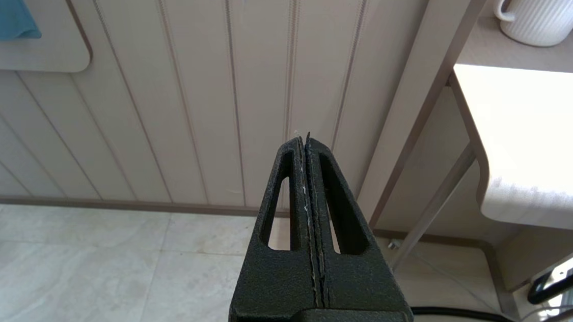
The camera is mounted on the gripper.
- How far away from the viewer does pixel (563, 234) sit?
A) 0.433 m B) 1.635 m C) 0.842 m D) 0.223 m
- C
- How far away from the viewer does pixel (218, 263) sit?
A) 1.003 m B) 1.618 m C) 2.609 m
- A
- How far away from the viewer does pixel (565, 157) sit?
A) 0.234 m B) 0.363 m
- B
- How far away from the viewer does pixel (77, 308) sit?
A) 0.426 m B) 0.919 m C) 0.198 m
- B
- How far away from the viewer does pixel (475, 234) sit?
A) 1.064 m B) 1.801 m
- A
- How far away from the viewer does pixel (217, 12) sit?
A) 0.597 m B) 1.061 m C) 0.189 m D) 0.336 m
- A
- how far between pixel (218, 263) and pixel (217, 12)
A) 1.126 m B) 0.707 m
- B
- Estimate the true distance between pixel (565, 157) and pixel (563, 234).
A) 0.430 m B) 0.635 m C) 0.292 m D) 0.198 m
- B
